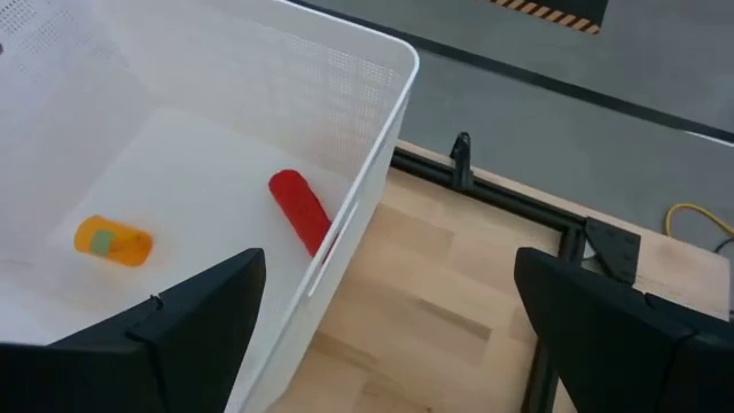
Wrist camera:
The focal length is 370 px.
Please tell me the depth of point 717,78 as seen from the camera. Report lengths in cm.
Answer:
It's 168.6 centimeters away.
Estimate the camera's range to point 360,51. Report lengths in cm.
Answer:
Close to 28.9 centimeters.
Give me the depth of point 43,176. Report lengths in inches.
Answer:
Looks like 15.6 inches.
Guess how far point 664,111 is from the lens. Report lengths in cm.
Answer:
Looks like 161.7 centimeters.
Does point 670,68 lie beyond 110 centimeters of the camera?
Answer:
Yes.
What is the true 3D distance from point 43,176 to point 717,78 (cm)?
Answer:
My estimate is 240.2 centimeters.
